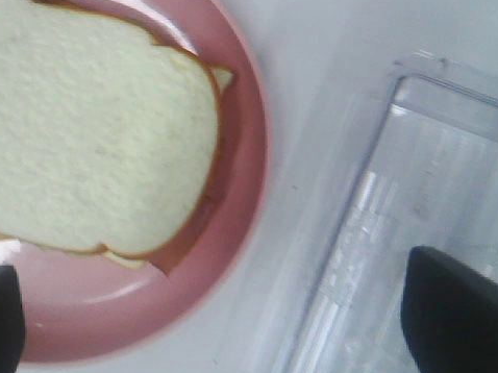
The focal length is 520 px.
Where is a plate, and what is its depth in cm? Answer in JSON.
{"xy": [91, 306], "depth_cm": 26.9}
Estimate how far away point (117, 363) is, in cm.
27.9
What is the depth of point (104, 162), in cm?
24.6
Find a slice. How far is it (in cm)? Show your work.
Location: (53, 129)
Edge pixels: (17, 236), (100, 15)
Apparent size = √((100 - 17)² + (236 - 15)²) = 236 px
Actual size ≈ 11.2 cm
Distance = focal length · actual size / apparent size = 520 · 11.2 / 236 = 24.7 cm
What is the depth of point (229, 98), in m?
0.27
